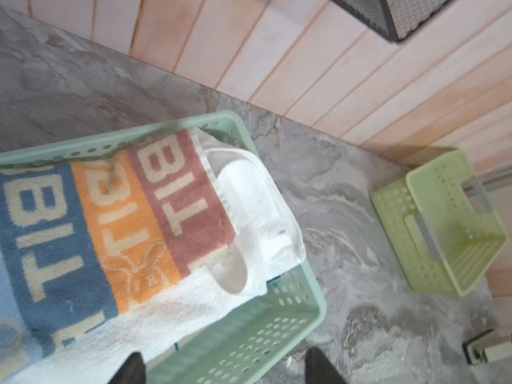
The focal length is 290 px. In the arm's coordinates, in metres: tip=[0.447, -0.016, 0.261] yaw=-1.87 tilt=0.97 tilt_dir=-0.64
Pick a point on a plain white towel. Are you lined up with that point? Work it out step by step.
Plain white towel: pixel (249, 211)
Where the gripper would land, going straight down: (113, 350)
Gap right in the image ≈ 0.109 m
Gap up in the image ≈ 0.127 m
Image right, in the arm's axes = (cos(yaw), sin(yaw)) = (cos(-1.87), sin(-1.87)) = (-0.295, -0.956)
Image up, in the arm's axes = (-sin(yaw), cos(yaw)) = (0.956, -0.295)
Move = gap right × image right + gap up × image up = 0.109 × (-0.295, -0.956) + 0.127 × (0.956, -0.295) = (0.089, -0.142) m
Goal = tip + move = (0.447, -0.016) + (0.089, -0.142) = (0.536, -0.158) m
Distance to move = √(0.089² + (-0.142)²) = 0.168 m
Lined up (within 0.02 m)? 0.168 ≥ 0.02, so no
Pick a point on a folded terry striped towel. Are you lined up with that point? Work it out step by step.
Folded terry striped towel: pixel (69, 238)
Where the gripper would land, going straight down: (113, 350)
Gap right in the image ≈ -0.058 m
Gap up in the image ≈ 0.082 m
Image right, in the arm's axes = (cos(yaw), sin(yaw)) = (cos(-1.87), sin(-1.87)) = (-0.295, -0.956)
Image up, in the arm's axes = (-sin(yaw), cos(yaw)) = (0.956, -0.295)
Move = gap right × image right + gap up × image up = -0.058 × (-0.295, -0.956) + 0.082 × (0.956, -0.295) = (0.096, 0.031) m
Goal = tip + move = (0.447, -0.016) + (0.096, 0.031) = (0.543, 0.015) m
Distance to move = √(0.096² + 0.031²) = 0.101 m
Lined up (within 0.02 m)? 0.101 ≥ 0.02, so no
